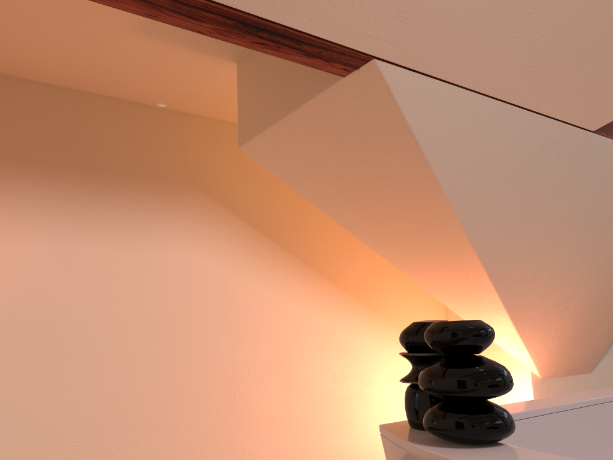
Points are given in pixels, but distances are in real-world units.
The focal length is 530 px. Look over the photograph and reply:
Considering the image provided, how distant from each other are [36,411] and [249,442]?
3.07 ft

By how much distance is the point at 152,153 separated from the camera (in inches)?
95.9

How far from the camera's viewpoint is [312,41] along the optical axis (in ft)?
4.36

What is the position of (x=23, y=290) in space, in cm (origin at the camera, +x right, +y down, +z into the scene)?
(-109, 15, 204)

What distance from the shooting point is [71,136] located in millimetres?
2250

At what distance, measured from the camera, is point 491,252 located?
2.07 m

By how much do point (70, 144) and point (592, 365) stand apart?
3021 mm

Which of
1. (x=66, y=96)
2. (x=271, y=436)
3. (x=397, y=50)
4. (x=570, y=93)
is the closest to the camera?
(x=397, y=50)

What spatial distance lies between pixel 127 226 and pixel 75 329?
0.48 m

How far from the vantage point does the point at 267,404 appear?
2.55m

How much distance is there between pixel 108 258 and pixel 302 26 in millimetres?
1389

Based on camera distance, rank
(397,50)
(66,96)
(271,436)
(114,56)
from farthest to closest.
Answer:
(271,436), (66,96), (114,56), (397,50)

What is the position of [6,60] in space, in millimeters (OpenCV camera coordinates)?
(-1166, -739, 2059)

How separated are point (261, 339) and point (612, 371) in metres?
2.24

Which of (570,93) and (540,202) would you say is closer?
(570,93)

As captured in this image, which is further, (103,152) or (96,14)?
(103,152)

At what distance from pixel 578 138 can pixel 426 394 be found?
56.5 inches

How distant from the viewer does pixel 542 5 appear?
1.46 metres

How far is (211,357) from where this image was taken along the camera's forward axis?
2.42m

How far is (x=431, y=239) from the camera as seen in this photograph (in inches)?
81.5

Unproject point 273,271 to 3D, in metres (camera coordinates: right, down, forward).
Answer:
(-0.17, 0.10, 2.68)

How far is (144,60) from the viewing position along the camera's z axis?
6.87 feet

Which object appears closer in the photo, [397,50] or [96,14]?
[397,50]
